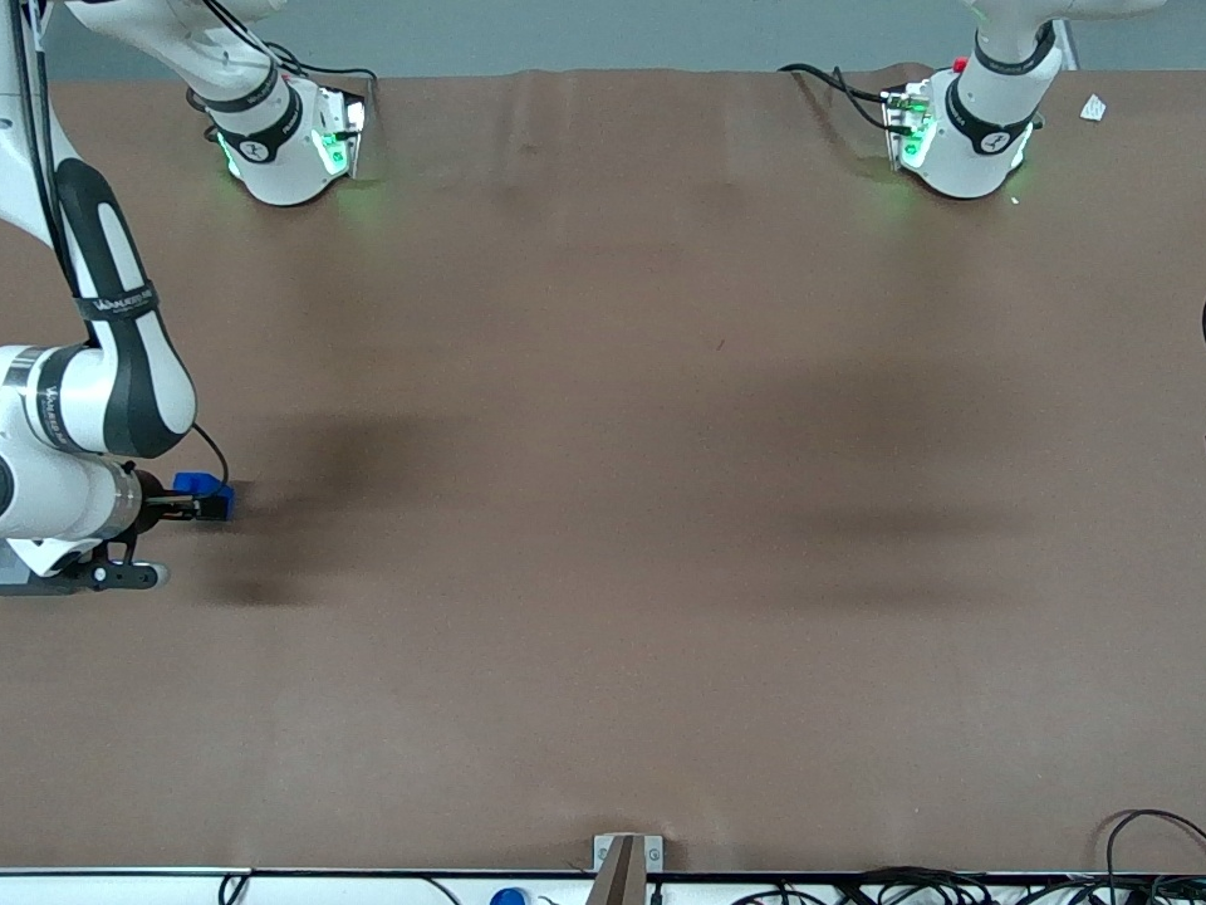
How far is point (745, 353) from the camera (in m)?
1.190
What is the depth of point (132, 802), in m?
0.991
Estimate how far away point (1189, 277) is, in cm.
121.6
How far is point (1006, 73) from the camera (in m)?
1.068
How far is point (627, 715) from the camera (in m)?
1.020
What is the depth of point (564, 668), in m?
1.045
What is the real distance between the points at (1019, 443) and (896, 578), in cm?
26.6
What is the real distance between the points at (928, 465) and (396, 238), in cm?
85.2
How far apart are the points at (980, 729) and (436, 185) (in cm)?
109.3
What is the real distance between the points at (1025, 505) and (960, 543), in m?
0.107
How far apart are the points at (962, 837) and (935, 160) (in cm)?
93.7
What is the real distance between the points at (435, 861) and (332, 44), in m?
2.353
